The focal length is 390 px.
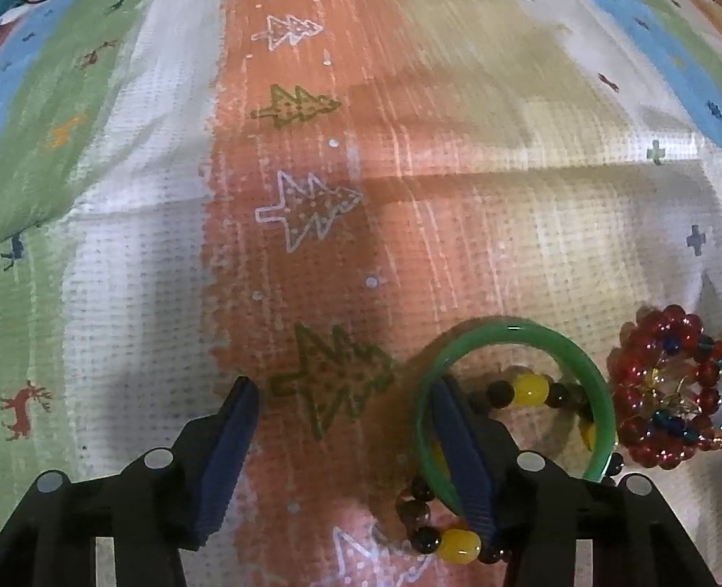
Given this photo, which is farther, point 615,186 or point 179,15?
point 179,15

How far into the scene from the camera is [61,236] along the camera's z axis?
0.138 metres

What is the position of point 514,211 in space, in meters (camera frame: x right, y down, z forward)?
(0.063, -0.033, 0.149)

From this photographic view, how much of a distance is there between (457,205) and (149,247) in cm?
12.4

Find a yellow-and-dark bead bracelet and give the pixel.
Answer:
(457, 544)

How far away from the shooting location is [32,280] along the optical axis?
0.132 meters

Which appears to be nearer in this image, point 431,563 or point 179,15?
point 431,563

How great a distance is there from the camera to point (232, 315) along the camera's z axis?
13.1 cm

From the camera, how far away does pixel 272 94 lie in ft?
0.561

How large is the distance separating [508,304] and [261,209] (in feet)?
0.331

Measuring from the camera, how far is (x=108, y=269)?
134 mm

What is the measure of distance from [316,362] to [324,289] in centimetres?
2.6

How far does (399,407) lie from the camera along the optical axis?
125mm

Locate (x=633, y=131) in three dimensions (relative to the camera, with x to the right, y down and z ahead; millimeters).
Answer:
(156, -91, 168)

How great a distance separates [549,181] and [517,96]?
5.6cm

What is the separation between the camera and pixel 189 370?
12.3 cm

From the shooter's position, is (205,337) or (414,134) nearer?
(205,337)

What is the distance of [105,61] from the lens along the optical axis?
18.7 cm

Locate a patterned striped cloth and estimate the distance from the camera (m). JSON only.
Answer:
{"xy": [311, 61], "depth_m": 0.181}

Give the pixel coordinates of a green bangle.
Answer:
(520, 338)
